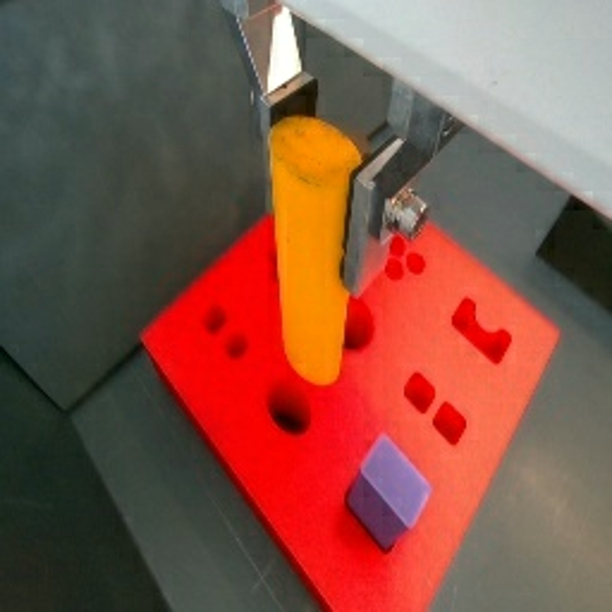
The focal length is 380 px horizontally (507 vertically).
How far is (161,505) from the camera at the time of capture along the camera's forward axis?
27.6 cm

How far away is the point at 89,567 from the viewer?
212 millimetres

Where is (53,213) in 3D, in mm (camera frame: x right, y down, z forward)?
(-188, -55, 285)

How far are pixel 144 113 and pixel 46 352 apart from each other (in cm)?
16.5

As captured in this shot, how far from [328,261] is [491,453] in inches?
7.24

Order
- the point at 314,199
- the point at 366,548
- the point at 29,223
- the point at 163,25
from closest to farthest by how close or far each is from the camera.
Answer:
the point at 314,199
the point at 366,548
the point at 29,223
the point at 163,25

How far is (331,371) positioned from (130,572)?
0.559 feet

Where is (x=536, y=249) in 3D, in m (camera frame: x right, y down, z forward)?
(0.252, -0.047, 0.393)

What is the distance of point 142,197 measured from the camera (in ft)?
1.047

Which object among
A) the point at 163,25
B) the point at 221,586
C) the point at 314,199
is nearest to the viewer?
the point at 314,199

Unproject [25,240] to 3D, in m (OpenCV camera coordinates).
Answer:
(-0.203, -0.038, 0.275)

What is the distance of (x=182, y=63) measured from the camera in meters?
0.328

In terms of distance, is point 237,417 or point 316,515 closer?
point 316,515

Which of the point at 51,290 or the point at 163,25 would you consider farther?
the point at 163,25

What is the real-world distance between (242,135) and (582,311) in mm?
355

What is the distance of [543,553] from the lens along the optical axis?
26.9 cm

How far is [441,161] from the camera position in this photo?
17.64 inches

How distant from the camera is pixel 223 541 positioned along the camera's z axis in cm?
26.6

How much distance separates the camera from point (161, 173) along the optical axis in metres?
0.326

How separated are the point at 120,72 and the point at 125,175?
62 millimetres

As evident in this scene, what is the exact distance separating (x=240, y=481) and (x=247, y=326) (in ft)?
0.283

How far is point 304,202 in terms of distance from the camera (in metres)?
0.119
